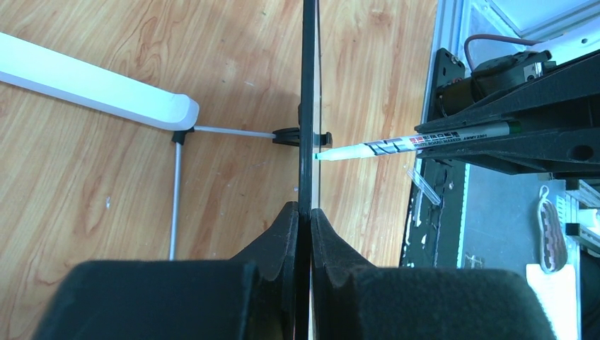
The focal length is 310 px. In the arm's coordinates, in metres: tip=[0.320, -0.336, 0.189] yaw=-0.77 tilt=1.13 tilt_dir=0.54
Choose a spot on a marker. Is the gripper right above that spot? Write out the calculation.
Marker: at (409, 143)
Going straight down, the gripper lands at: (220, 220)
Offset right in the image: about 0.076 m
Offset up in the image: about 0.047 m
Image right, in the arm's axes = (cos(yaw), sin(yaw)) = (cos(-0.77), sin(-0.77)) = (0.718, -0.696)
Image up, in the arm's axes = (-sin(yaw), cos(yaw)) = (0.696, 0.718)
Move = offset right * image right + offset up * image up = 0.076 * (0.718, -0.696) + 0.047 * (0.696, 0.718) = (0.087, -0.019) m
Goal = tip + move = (0.320, -0.336) + (0.087, -0.019) = (0.407, -0.355) m
Distance to move = sqrt(0.087^2 + (-0.019)^2) = 0.089 m
Lined up (within 0.02 m)? 0.089 >= 0.02, so no
